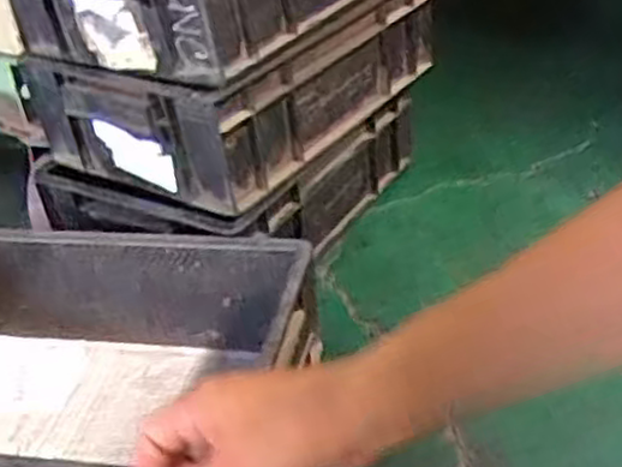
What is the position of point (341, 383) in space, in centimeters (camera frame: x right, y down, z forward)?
(1.2, 6.0, 34.6)

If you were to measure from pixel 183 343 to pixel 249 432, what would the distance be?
1.378 ft

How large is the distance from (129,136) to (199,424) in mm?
417

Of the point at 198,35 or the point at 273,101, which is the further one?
the point at 273,101

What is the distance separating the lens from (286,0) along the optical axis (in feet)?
2.353

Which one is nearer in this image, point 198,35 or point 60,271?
point 198,35

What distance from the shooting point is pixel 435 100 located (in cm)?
117.9

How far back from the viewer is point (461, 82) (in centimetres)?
121.4

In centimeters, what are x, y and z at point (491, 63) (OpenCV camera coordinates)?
(26.5, -25.0, 124.6)

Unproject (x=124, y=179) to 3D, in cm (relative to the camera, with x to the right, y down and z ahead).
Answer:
(-17.0, -5.0, 79.3)

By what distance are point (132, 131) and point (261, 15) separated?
0.150m

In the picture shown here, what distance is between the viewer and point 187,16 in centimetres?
64.3

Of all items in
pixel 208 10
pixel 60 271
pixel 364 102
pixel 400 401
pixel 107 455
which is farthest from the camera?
pixel 364 102

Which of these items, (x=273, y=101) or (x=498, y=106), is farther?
(x=498, y=106)

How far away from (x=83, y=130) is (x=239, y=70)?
18.0cm

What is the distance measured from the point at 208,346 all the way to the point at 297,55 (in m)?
0.263

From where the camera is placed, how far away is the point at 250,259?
2.292 ft

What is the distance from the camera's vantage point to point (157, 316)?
0.763 meters

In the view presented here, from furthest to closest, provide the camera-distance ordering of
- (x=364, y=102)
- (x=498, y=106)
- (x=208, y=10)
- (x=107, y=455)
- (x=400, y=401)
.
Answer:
(x=498, y=106) > (x=364, y=102) > (x=107, y=455) > (x=208, y=10) > (x=400, y=401)

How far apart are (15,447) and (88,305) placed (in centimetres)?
13.5

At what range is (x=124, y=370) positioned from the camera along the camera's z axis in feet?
2.476

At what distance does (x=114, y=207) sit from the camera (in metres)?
0.782

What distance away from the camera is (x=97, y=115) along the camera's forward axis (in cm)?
74.2
